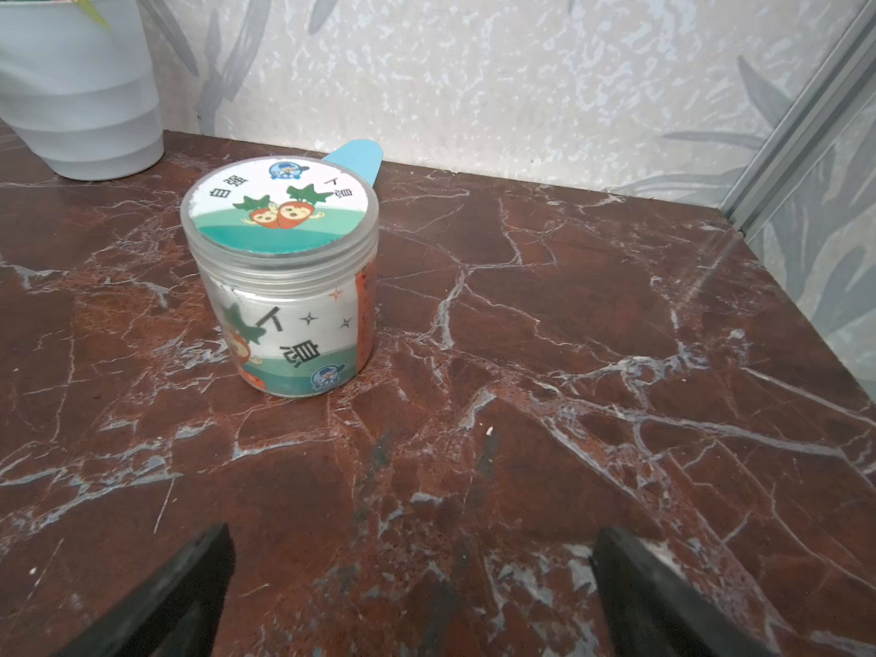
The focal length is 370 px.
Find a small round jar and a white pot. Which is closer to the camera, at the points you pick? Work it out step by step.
Small round jar: pixel (277, 217), depth ≈ 15.4 cm
White pot: pixel (62, 74), depth ≈ 25.5 cm
Depths: 15.4 < 25.5
Answer: small round jar
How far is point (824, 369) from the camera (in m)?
0.25
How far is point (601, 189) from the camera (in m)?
0.42
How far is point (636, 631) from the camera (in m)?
0.08
